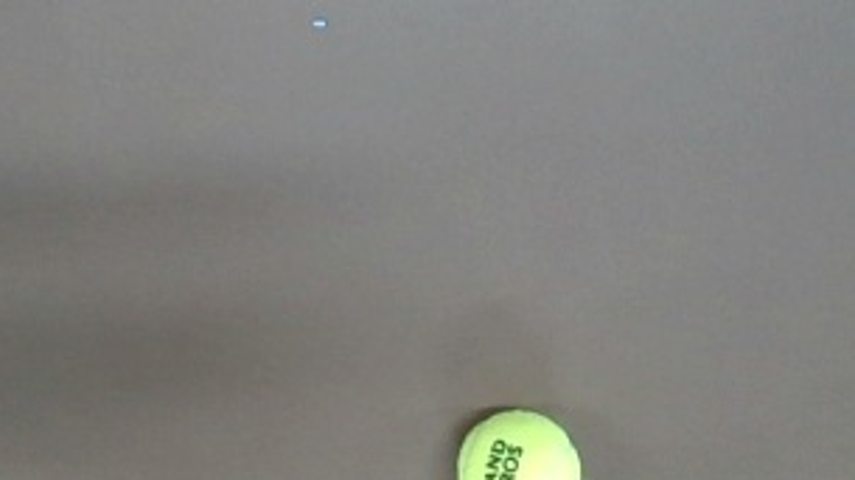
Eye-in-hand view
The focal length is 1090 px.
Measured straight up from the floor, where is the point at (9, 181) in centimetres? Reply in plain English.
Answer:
It's 0.0 centimetres up.
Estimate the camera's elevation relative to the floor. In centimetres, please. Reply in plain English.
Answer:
The camera is at 61.2 centimetres.
